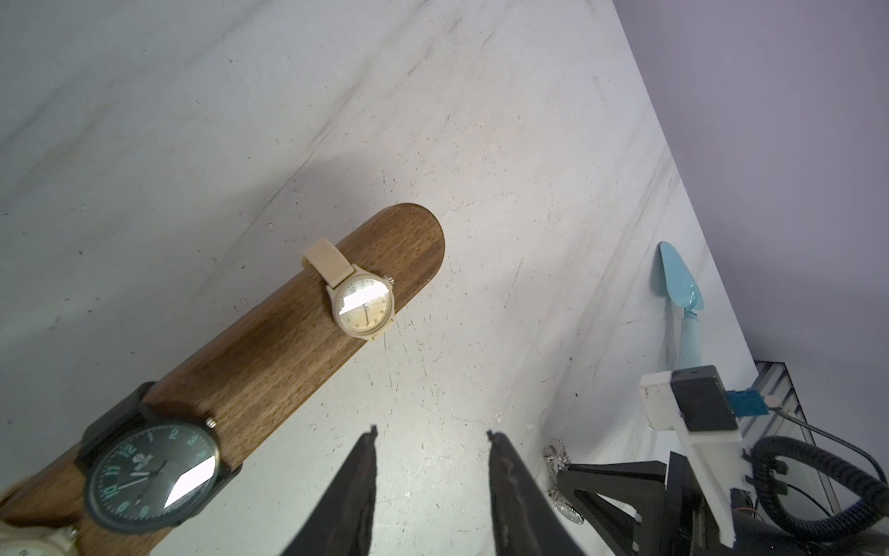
How far left or right, up or down, and forward or back must the fingertips move to reach the beige round strap watch seen at x=364, y=301, in centimetres?
left 3.8 centimetres, then up 0.3 centimetres, then forward 7.7 centimetres
how far till the fingertips are even with the stand seen at x=269, y=356
[centimetres]
about 5.3 centimetres
I want to know the distance between the gripper fingertips and the black round strap watch seen at x=148, y=477. [centimetres]
about 11.7 centimetres
how far sideways is the stand seen at x=269, y=356 from the tool tip
[centimetres]
left 7.9 centimetres
